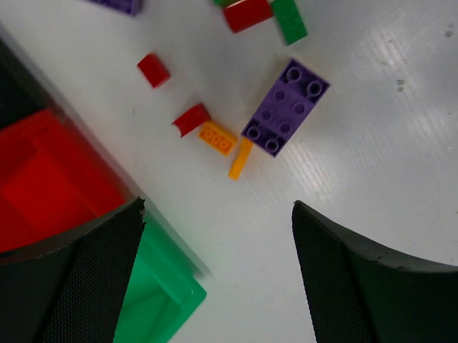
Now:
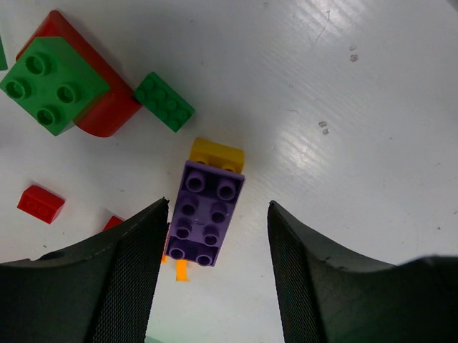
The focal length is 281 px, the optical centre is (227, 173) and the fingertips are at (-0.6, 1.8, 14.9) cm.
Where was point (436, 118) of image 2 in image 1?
out of view
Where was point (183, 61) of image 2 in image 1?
out of view
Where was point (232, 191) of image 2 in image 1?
[319, 89]
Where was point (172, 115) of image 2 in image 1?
[293, 29]
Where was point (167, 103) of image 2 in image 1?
[295, 18]
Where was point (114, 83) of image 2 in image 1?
out of view
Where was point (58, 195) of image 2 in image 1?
[167, 70]
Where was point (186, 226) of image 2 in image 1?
[271, 109]
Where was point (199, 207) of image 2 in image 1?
[287, 97]
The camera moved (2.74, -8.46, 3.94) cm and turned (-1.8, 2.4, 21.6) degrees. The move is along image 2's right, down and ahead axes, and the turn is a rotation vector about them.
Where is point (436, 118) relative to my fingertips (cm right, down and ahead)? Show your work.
Match in image 1: out of view, so can't triangulate
Depth by eye: about 16.3 cm
Right of the camera: about 12.3 cm
Down from the camera: about -3.2 cm
From the fingertips = (right, down, depth) - fingertips = (12.3, -3.2, 16.3) - (-0.6, 1.8, 14.9) = (12.9, -5.0, 1.4) cm
Between the fingers? no
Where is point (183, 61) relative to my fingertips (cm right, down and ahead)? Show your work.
Match in image 1: out of view, so can't triangulate
Depth by eye: about 15.2 cm
Right of the camera = (x - centre x) * depth / focal length = (183 - 227) * 15.2 / 281 = -2.4 cm
Down from the camera = (y - centre y) * depth / focal length = (61 - 173) * 15.2 / 281 = -6.1 cm
From the fingertips = (right, down, depth) - fingertips = (-2.4, -6.1, 15.2) - (-0.6, 1.8, 14.9) = (-1.8, -7.9, 0.3) cm
Between the fingers? no
